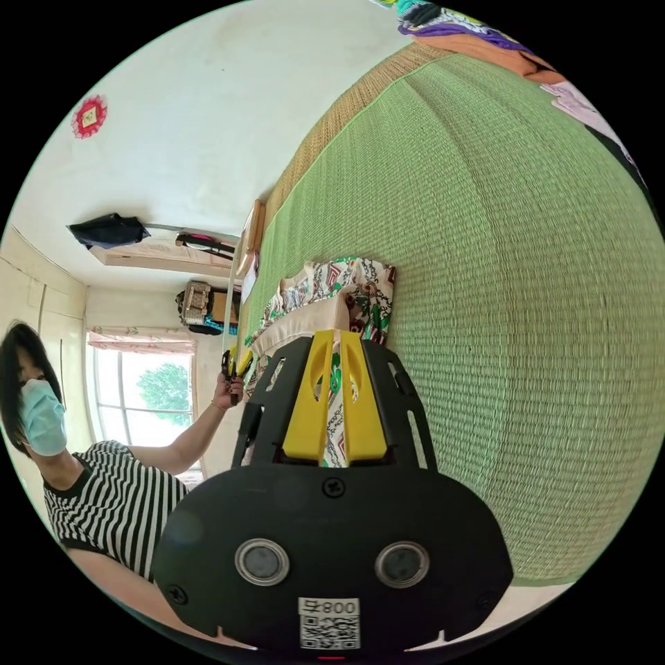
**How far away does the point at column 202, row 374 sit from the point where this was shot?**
The point at column 202, row 374 sits about 2666 mm away.

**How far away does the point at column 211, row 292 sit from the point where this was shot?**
The point at column 211, row 292 sits about 2217 mm away.

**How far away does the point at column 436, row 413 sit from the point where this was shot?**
The point at column 436, row 413 sits about 155 mm away.

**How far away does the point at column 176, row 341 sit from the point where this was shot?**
The point at column 176, row 341 sits about 2341 mm away.

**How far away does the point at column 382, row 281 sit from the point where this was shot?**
The point at column 382, row 281 sits about 212 mm away.

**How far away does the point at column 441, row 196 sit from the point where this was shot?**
The point at column 441, row 196 sits about 152 mm away.

